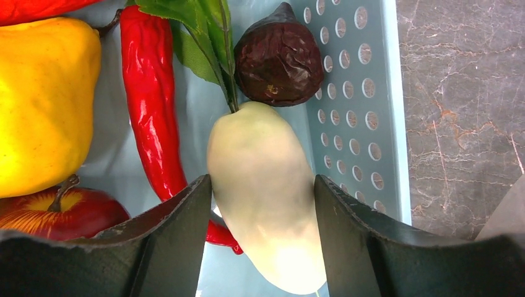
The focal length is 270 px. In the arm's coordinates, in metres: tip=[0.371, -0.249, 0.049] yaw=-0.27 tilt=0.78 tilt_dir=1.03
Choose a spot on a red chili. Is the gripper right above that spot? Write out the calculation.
Red chili: pixel (147, 37)
Where the gripper would land: (263, 182)
Error right in the image ≈ -0.057 m
Error up in the image ≈ 0.077 m
Image right, in the arm's axes = (cos(yaw), sin(yaw)) = (cos(-0.27), sin(-0.27)) = (0.964, -0.267)
Image up, in the arm's axes = (-sin(yaw), cos(yaw)) = (0.267, 0.964)
Move = error right × image right + error up × image up = -0.057 × (0.964, -0.267) + 0.077 × (0.267, 0.964) = (-0.034, 0.089) m
Goal = tip + move = (0.371, -0.249) + (-0.034, 0.089) = (0.337, -0.160) m
Length of the move = √((-0.034)² + 0.089²) = 0.095 m
Lined up (within 0.02 m)? 0.095 ≥ 0.02, so no
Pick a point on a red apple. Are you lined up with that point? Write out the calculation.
Red apple: pixel (66, 213)
Where the gripper would land: (263, 182)
Error right in the image ≈ -0.090 m
Error up in the image ≈ -0.003 m
Image right, in the arm's axes = (cos(yaw), sin(yaw)) = (cos(-0.27), sin(-0.27)) = (0.964, -0.267)
Image up, in the arm's axes = (-sin(yaw), cos(yaw)) = (0.267, 0.964)
Move = error right × image right + error up × image up = -0.090 × (0.964, -0.267) + (-0.003) × (0.267, 0.964) = (-0.088, 0.021) m
Goal = tip + move = (0.371, -0.249) + (-0.088, 0.021) = (0.283, -0.228) m
Length of the move = √((-0.088)² + 0.021²) = 0.090 m
Lined up (within 0.02 m)? 0.090 ≥ 0.02, so no
